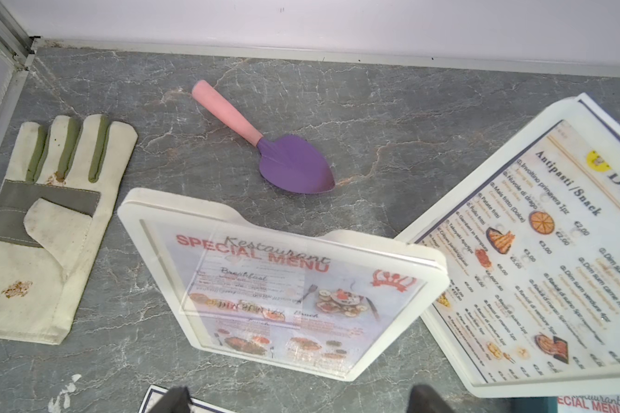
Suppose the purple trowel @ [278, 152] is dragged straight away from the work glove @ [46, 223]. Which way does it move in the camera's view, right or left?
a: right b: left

a

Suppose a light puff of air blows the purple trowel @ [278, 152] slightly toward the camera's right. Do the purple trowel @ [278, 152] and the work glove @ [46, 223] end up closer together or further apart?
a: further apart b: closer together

a

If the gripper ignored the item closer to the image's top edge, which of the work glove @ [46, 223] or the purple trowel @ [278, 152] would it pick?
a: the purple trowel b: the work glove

b

